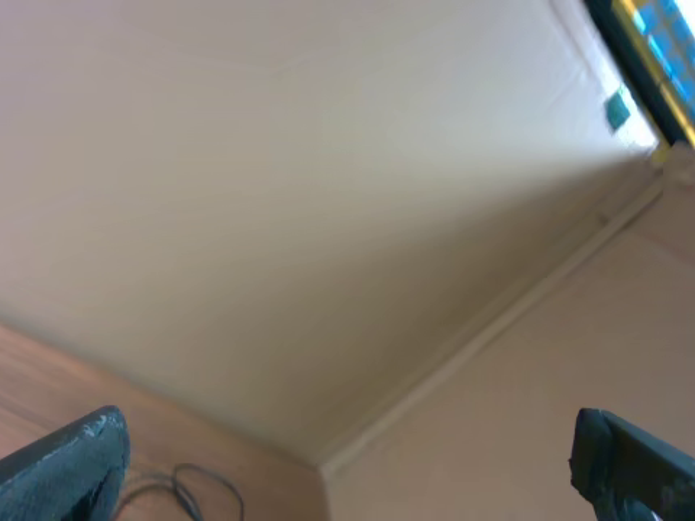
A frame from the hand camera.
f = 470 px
1. At what distance from the camera does the surface at column 257, row 449 appear?
A) 170.7 cm B) 35.3 cm C) 77.7 cm
C
2. Tell me the distance from the camera to the surface at column 501, row 295.
A) 140.5 cm B) 74.4 cm C) 39.4 cm
B
3. Quick one: depth of the surface at column 579, row 168?
A) 66.8 cm B) 169.8 cm C) 41.9 cm D) 106.5 cm
A
4. How much larger is the depth of the surface at column 87, row 268 than that of the surface at column 10, row 500?
A) 33.7 cm B) 21.3 cm C) 53.4 cm
C
5. Find the distance between the surface at column 530, row 333 and the camera.
A) 70.0 cm B) 41.9 cm
A
